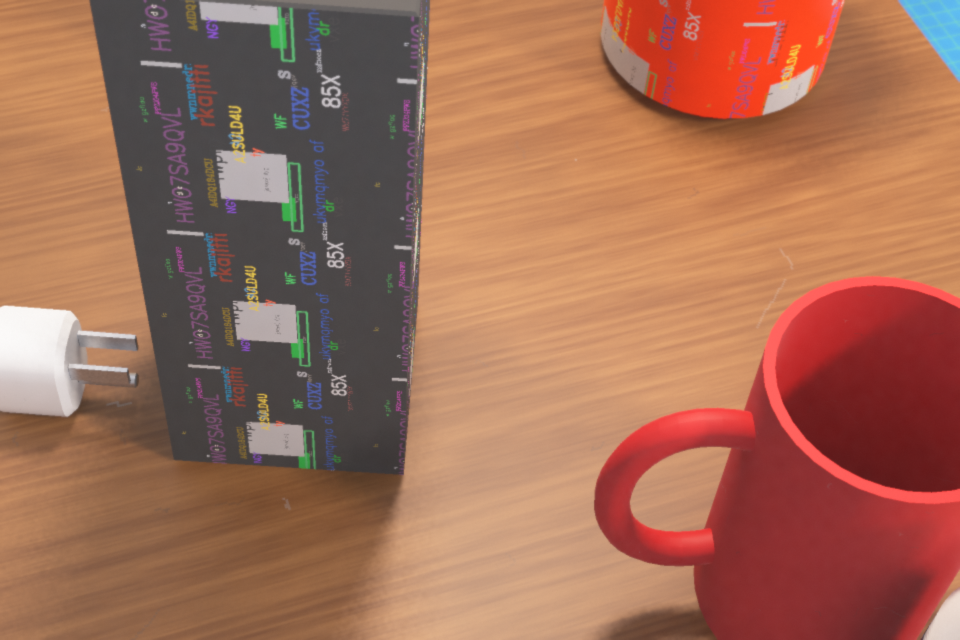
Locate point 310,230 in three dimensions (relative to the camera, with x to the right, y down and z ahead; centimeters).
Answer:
(-4.3, -2.3, 39.2)

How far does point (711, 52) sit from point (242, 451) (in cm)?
22.2

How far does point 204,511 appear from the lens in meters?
0.470

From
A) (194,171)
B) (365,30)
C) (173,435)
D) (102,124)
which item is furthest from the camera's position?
(102,124)

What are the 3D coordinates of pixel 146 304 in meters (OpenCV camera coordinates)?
(-0.090, -0.004, 0.419)

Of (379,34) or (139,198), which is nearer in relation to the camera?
(379,34)

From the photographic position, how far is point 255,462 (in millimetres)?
479

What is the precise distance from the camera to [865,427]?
1.481 feet

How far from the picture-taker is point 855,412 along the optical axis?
17.62 inches

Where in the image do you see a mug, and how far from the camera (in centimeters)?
(797, 506), 38.4 centimeters

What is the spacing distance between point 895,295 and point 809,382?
4.1cm

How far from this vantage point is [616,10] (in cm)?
57.7

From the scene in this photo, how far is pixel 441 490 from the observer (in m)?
0.480

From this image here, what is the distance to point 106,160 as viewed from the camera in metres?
0.557

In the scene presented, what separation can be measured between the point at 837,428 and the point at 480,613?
0.118m

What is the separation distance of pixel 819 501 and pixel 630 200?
8.05 inches

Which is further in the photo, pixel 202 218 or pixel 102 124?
pixel 102 124

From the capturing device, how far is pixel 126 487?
1.555ft
